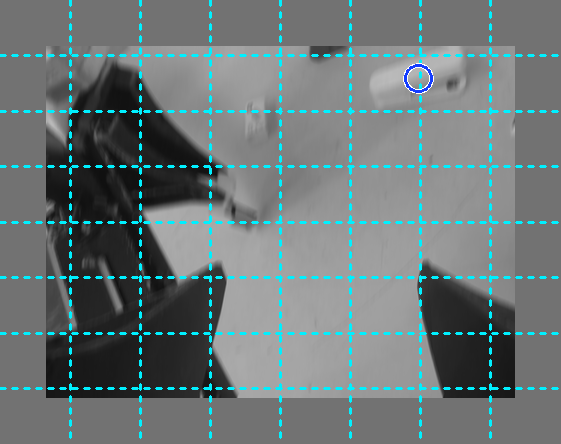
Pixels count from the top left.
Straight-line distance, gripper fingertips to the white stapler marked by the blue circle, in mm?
315
